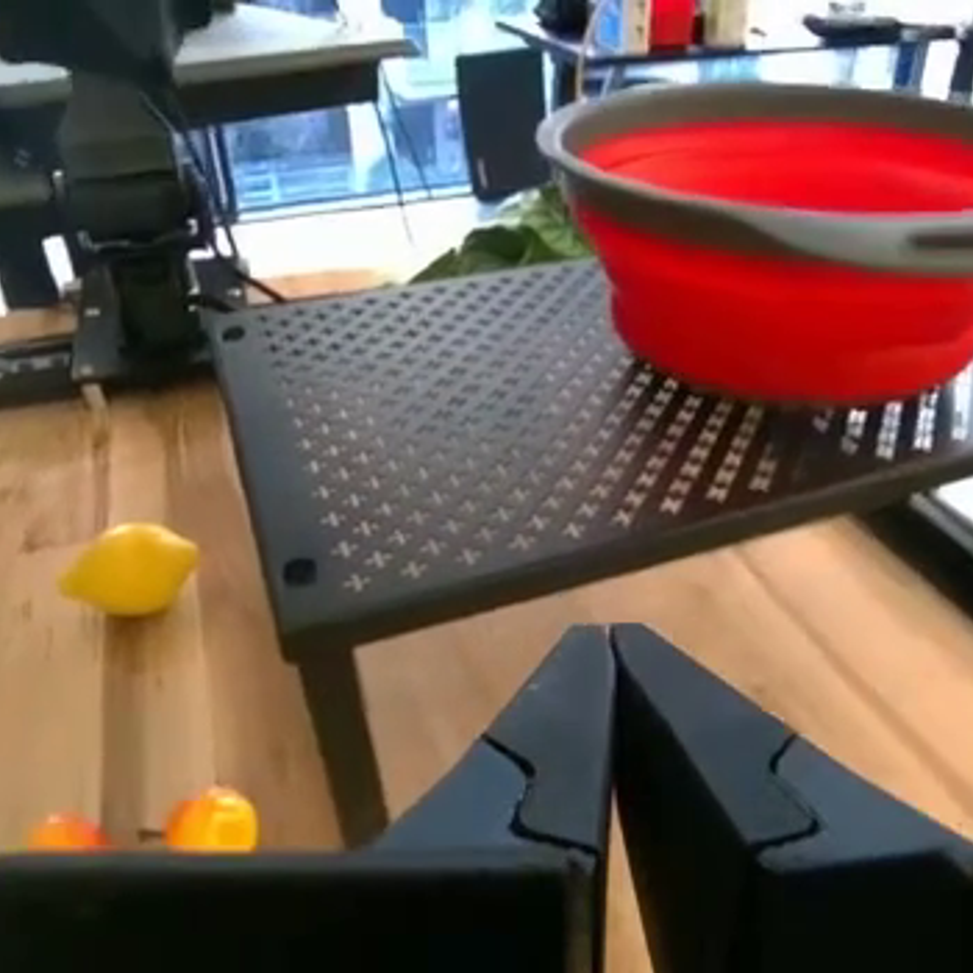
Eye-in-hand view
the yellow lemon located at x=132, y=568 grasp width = 1.7 inches
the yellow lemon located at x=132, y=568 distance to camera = 16.6 inches
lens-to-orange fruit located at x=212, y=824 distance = 12.3 inches
